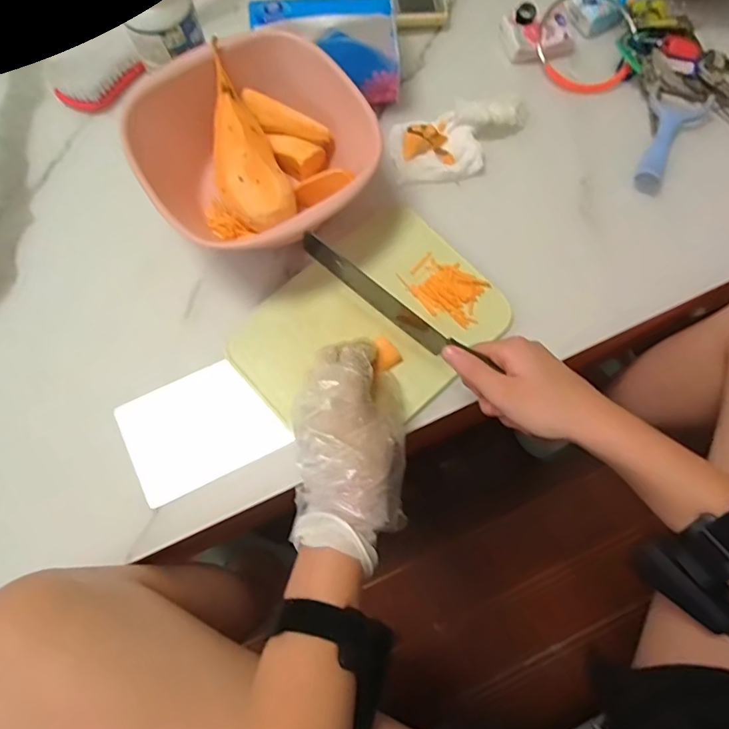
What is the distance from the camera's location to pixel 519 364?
0.385 metres

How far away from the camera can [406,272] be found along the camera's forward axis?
52.3 cm

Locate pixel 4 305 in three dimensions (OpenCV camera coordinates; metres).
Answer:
(-0.365, -0.060, 0.515)

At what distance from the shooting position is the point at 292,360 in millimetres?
489

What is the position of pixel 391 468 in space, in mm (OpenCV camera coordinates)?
(21, 80, 388)

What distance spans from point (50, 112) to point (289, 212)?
0.324m

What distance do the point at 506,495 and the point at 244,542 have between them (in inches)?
15.91

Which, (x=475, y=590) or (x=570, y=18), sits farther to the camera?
(x=475, y=590)

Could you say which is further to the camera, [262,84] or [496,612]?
[496,612]

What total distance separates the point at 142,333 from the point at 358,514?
317mm

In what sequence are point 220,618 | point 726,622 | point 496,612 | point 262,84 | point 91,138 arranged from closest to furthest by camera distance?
point 726,622 → point 220,618 → point 262,84 → point 91,138 → point 496,612

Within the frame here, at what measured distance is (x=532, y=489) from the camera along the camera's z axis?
0.784 m

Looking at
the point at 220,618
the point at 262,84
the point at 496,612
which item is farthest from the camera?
the point at 496,612

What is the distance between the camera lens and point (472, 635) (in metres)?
0.748

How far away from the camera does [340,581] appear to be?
33.1cm

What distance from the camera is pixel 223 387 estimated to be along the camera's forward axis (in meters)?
0.507

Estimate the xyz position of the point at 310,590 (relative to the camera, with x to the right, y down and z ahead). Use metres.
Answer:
(-0.035, 0.148, 0.329)

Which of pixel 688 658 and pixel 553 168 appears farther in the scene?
pixel 553 168

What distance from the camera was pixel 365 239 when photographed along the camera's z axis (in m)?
0.531

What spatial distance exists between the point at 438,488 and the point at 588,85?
0.588 metres

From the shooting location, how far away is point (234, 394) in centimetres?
50.8

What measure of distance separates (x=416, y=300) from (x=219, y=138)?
0.250m

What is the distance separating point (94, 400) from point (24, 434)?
65mm
